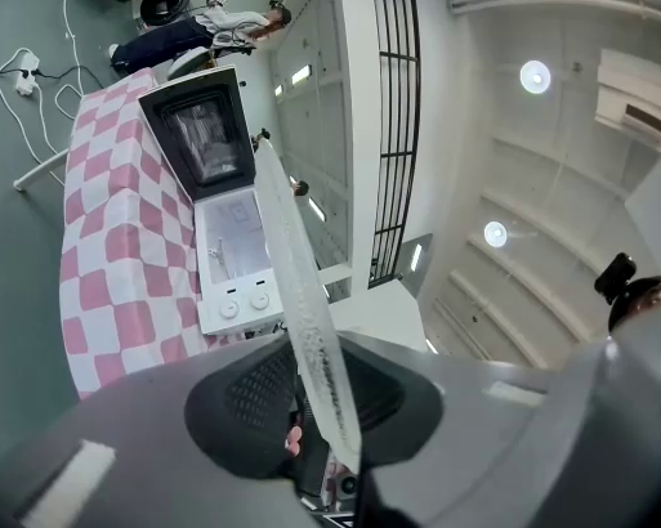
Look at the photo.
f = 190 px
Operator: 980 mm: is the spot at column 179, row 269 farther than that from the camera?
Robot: No.
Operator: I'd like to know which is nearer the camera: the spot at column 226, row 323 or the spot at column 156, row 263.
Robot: The spot at column 156, row 263.
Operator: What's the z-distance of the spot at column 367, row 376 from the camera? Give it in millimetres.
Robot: 78 mm.
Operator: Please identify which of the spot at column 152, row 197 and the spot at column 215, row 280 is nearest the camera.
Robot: The spot at column 152, row 197.
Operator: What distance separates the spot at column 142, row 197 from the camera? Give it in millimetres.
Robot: 293 mm.
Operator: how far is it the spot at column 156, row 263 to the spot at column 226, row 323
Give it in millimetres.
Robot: 217 mm.
